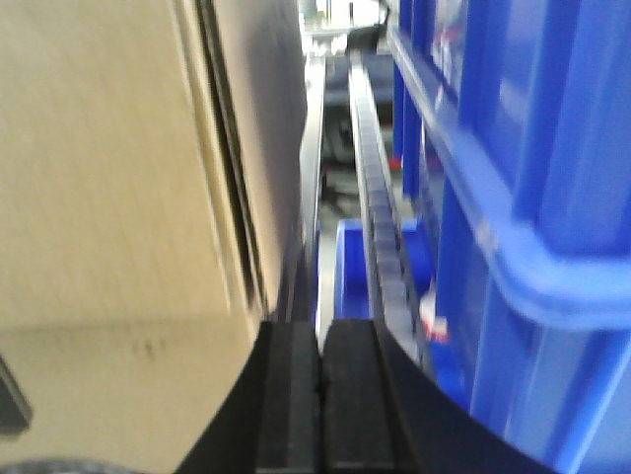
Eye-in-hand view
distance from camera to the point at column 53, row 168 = 16 cm
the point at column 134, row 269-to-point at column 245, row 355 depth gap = 3 cm
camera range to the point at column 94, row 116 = 15 cm
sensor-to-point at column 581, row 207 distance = 17 cm
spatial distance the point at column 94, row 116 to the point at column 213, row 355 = 11 cm
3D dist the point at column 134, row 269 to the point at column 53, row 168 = 4 cm
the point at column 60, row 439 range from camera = 23 cm
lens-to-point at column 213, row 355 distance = 21 cm
